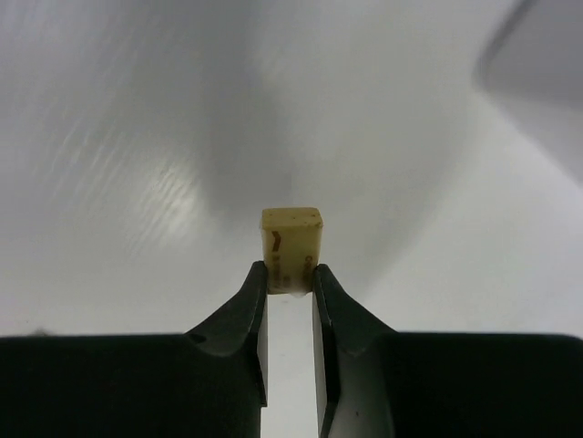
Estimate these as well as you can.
Which is the more distant of point [567, 186] and point [309, 130]?
Point [567, 186] is further away.

How far from the camera would you say point [463, 253] is in cm?
I'd say 22.3 centimeters.

Distance of point [327, 81] from the lens in cm?
Around 16.3 centimeters.

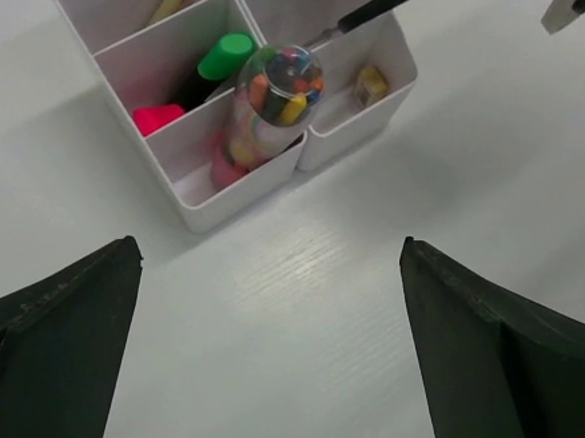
Which is the more distant of point [283, 403] and point [323, 106]?
Point [323, 106] is further away.

How far from the camera would you say point [229, 259] is in cm?
I'd say 38.2 centimeters.

Distance of point [84, 72] from the lens in cm?
Around 40.8 centimeters.

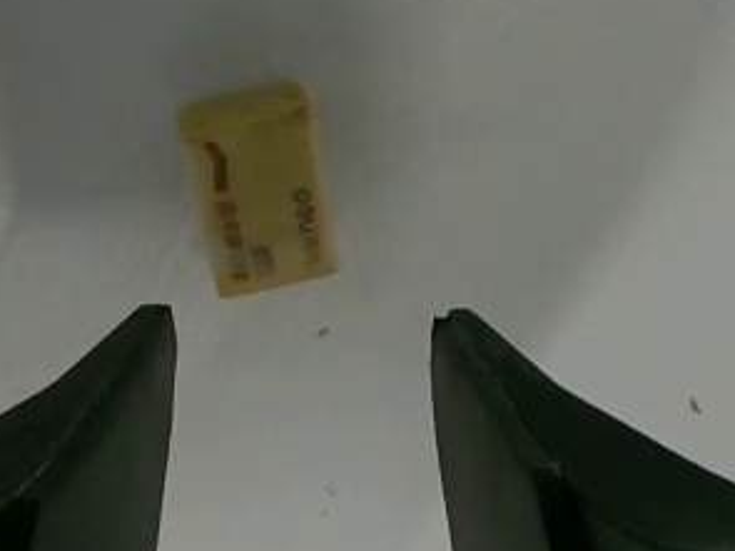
Which is the more distant of point [28, 442] and point [624, 138]?
Point [624, 138] is further away.

How far from the camera would you say point [616, 175] is in cm?
I'd say 19.3 centimeters.

Distance of point [3, 245] from the lens in cm?
Around 16.8 centimeters.

